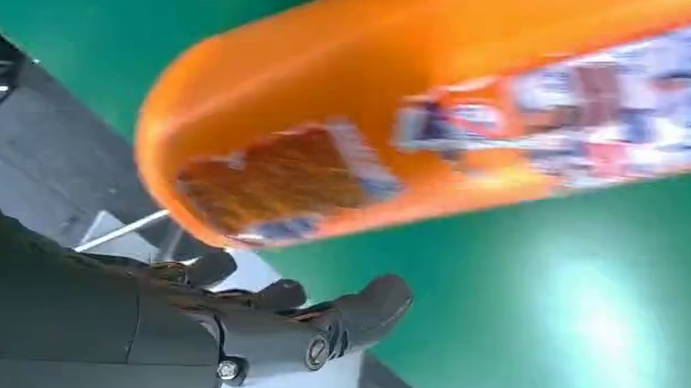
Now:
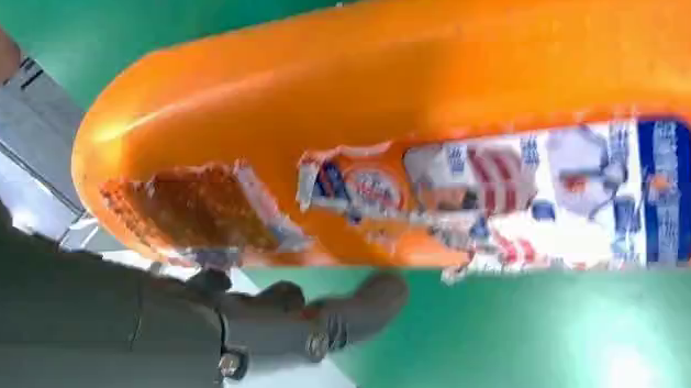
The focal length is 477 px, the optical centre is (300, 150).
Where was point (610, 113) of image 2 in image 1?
out of view
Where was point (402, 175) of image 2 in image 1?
[506, 104]
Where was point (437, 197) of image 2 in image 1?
[541, 120]
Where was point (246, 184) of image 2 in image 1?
[340, 139]
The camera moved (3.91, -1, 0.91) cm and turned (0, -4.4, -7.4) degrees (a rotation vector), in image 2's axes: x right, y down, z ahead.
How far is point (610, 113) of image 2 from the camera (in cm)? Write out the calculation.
Same point in image 1: out of view, so can't triangulate
Depth by eye ≈ 8.3 cm
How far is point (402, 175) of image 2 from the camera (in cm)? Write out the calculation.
Same point in image 1: (506, 104)
Lens distortion: small
Without the rotation = (506, 104) rotated by (0, 4.4, 7.4) degrees = (555, 133)
Parallax in x = 555 − 402 = 153 px
Pixels from centre = 555 − 300 = 255 px
Depth = (focal length × move right − pixels from centre × move ahead) / parallax = (477 × 3.91 − 255 × 0.91) / 153 = (1865.07 − 232.05) / 153 = 1633.02 / 153 = 10.7 cm
